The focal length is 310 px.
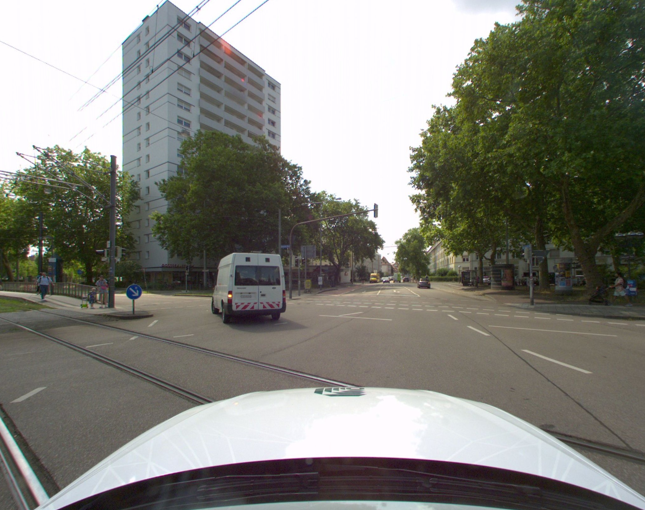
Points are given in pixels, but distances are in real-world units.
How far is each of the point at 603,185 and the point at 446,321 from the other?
28665mm

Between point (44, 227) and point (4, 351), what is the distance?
48584 millimetres

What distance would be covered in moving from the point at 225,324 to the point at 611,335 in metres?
10.7

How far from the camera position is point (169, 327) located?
9755 millimetres

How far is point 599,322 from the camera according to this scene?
31.2 ft

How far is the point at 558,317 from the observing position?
11.0 meters

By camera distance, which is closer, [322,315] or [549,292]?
[322,315]

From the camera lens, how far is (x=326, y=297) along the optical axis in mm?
23697

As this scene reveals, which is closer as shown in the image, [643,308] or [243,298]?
[243,298]

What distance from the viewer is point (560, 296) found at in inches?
804

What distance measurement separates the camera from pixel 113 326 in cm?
1021

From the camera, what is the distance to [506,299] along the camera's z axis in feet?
63.5

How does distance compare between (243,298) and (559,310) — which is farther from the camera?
(559,310)

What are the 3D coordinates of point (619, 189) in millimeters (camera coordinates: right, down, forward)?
(23400, -5089, 23389)

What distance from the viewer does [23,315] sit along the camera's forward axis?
46.2ft

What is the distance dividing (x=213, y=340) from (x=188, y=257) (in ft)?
129

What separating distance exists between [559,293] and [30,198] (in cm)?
6491

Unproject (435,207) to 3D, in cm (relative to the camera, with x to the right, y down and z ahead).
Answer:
(1163, -482, 3129)

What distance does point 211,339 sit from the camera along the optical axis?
7694mm

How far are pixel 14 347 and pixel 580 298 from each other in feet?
84.7

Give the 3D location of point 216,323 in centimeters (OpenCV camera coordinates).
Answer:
(-344, 223, 1003)

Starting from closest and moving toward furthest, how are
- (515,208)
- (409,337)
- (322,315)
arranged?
(409,337) → (322,315) → (515,208)

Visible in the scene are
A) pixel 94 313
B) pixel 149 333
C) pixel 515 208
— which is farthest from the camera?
pixel 515 208
